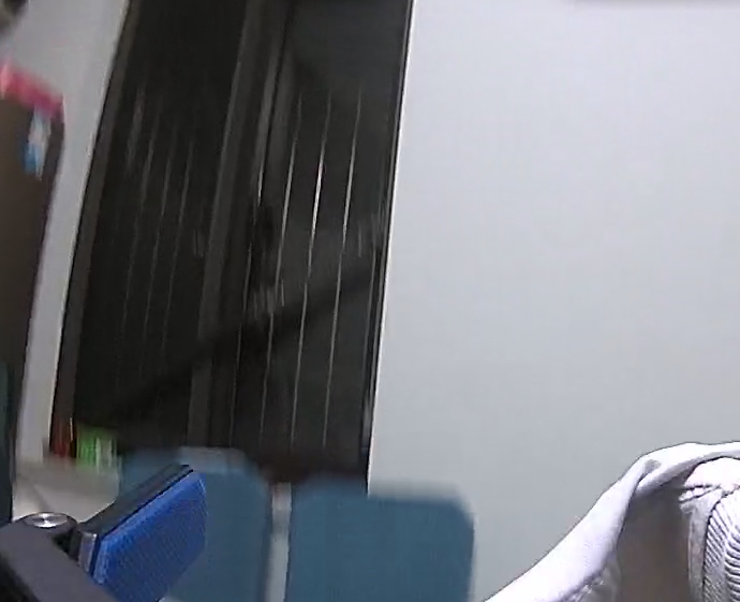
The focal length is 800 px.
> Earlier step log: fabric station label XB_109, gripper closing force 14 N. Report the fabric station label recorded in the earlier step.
The fabric station label was XB_109.
> the depth at point (104, 405)? (in m) Number only.
1.9
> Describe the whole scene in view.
The view is tilted and a little blurry, showing a dark window or door area with thin vertical lines beside a plain pale wall. Two blue chair backs stand below it, and a piece of white fabric with a ribbed part is at the lower right. A blue pad on a dark gripper finger shows at the lower left.
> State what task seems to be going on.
It looks like the gripper may be handling a white piece of clothing or cloth, though the exact task isn't clear.
> Is point (434, 172) more distant from the camera than 0.7 meters? Yes or no?
Yes
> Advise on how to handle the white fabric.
Pinch a fold of the cloth gently and lift it slowly so it doesn't slip or snag.
> Camera-wise, point (415, 236) or point (141, 156), which is closer?
point (415, 236)
> how far away is the dark doorway at (248, 215) from the camera in this shot
(in m) Number only.
1.9
